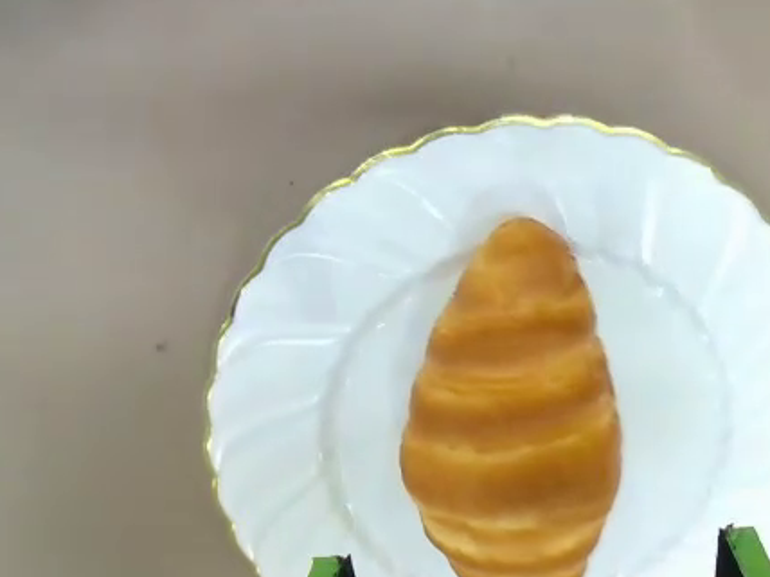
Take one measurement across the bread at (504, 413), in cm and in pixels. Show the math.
True span: about 6.6 cm
Edges: (414, 382), (619, 454)
Apparent span = sqrt((619 - 414)^2 + (454 - 382)^2) = 217 px
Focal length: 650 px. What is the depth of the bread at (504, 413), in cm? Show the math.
Distance = focal length * true span / apparent span = 650 * 6.6 / 217 = 19.8 cm
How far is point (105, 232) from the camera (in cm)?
19.0
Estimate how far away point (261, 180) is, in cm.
19.1
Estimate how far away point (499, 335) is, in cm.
18.2
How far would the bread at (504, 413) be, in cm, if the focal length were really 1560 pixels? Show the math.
Distance = focal length * true span / apparent span = 1560 * 6.6 / 217 = 47.4 cm
